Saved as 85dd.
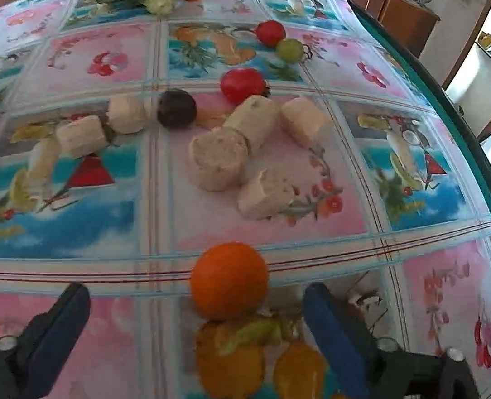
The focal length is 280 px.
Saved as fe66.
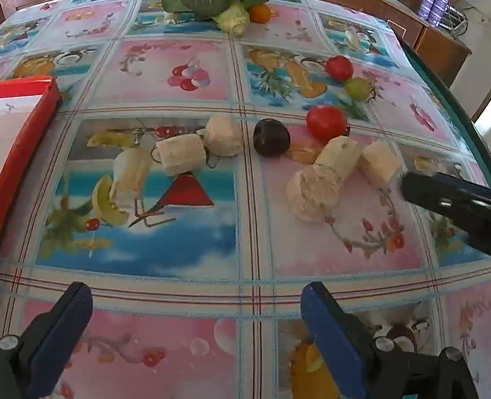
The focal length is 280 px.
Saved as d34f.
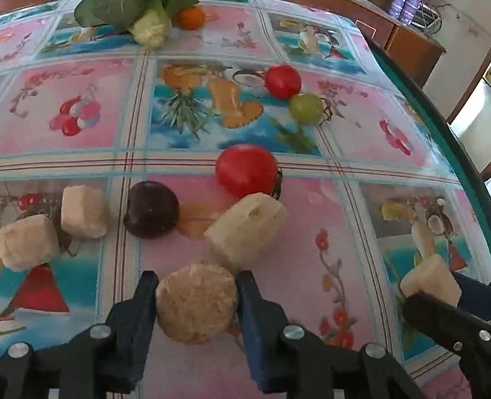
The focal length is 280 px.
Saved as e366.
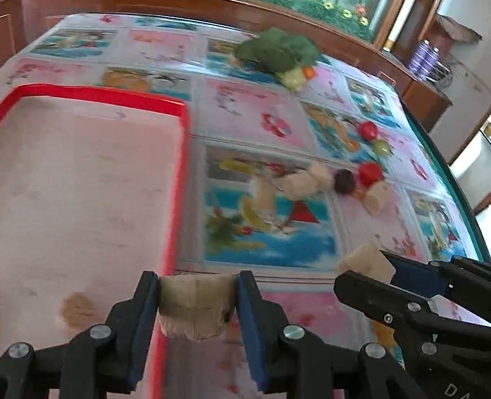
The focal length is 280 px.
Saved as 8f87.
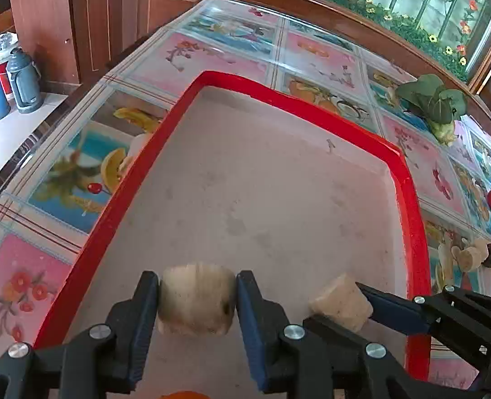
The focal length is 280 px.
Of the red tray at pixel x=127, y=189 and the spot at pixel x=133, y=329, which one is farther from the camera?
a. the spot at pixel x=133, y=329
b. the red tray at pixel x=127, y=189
b
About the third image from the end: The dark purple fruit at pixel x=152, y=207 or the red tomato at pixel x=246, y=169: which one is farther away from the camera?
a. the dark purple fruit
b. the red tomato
b
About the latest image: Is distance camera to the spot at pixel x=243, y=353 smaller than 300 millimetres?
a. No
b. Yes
b
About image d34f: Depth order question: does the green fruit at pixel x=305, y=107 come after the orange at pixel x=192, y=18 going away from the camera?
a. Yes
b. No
b
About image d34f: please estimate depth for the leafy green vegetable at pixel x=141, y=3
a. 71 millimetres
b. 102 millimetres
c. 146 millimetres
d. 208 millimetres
d
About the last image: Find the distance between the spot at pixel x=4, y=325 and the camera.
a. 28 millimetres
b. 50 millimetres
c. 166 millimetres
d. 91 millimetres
d
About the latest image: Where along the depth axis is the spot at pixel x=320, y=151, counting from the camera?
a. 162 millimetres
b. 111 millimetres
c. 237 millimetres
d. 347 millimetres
c
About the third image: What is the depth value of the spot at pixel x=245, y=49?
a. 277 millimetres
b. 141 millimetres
a
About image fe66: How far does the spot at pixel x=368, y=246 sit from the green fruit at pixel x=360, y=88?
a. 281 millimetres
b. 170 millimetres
b
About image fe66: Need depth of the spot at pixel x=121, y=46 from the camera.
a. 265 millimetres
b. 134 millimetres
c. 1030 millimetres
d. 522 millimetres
a
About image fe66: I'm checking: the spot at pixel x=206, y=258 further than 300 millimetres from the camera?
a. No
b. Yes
a
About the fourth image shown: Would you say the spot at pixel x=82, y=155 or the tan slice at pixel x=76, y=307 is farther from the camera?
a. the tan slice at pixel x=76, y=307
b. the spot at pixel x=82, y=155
b
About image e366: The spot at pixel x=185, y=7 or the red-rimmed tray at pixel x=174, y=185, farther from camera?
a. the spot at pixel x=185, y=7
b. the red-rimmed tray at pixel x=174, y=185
a
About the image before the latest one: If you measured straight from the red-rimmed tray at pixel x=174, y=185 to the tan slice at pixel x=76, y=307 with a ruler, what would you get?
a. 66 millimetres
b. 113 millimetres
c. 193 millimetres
b
